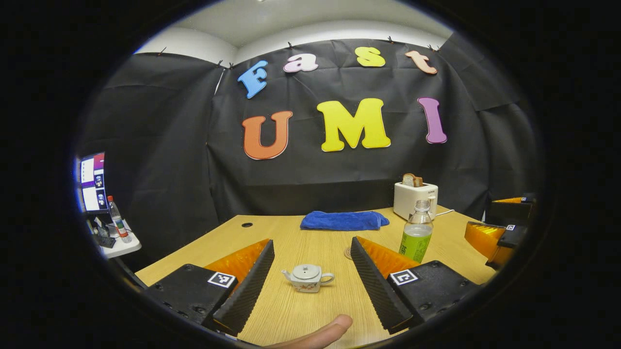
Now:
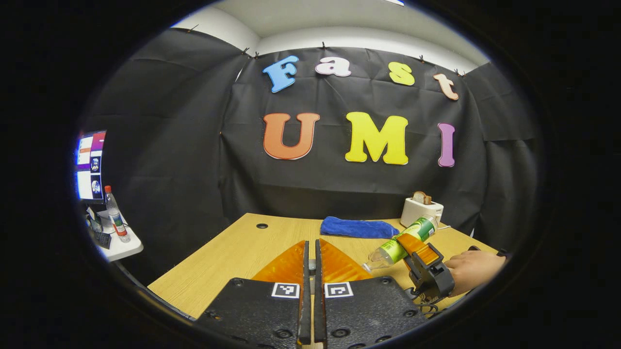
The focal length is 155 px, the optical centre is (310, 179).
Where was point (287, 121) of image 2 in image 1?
[263, 122]
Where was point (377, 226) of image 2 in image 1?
[362, 217]
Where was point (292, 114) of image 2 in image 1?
[267, 115]
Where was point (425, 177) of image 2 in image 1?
[414, 158]
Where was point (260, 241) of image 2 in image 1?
[241, 238]
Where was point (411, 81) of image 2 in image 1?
[382, 62]
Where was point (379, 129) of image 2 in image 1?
[353, 114]
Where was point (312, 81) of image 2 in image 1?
[282, 80]
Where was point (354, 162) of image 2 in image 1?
[332, 151]
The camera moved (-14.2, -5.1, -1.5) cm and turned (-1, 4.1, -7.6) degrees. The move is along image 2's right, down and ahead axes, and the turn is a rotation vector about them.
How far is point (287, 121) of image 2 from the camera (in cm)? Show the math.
In image 1: (263, 122)
Lens distortion: too large to triangulate
Estimated depth ≈ 76.7 cm
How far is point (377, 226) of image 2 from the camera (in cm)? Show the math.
In image 1: (362, 217)
Lens distortion: too large to triangulate
Estimated depth ≈ 58.0 cm
